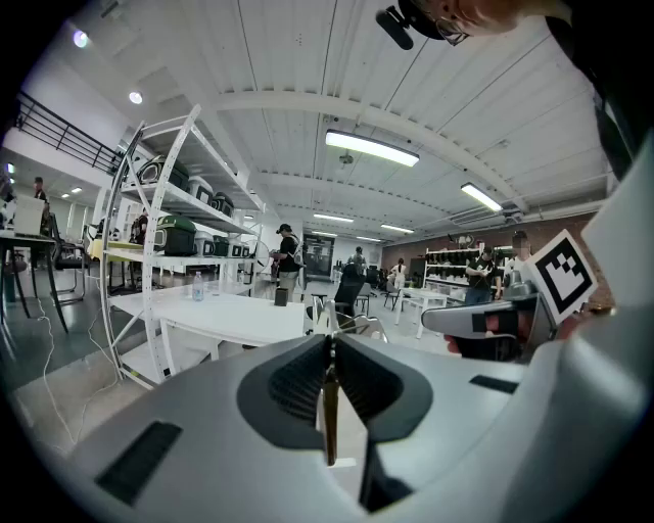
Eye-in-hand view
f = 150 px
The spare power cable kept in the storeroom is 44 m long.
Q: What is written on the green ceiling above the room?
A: The ceiling is white rather than green, and no writing can be seen on it.
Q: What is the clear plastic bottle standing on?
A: a white table
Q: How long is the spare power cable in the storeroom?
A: 44 m
Q: Pick the nearer of the worktop near 225,311 and the surface at 335,277.
A: the worktop near 225,311
Q: What's the distance between the surface at 335,277 and the worktop near 225,311?
A: roughly 4.30 m
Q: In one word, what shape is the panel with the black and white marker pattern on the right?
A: square
Q: is the surface at 276,189 behind the surface at 415,184 depth-wise
(yes/no)
A: yes
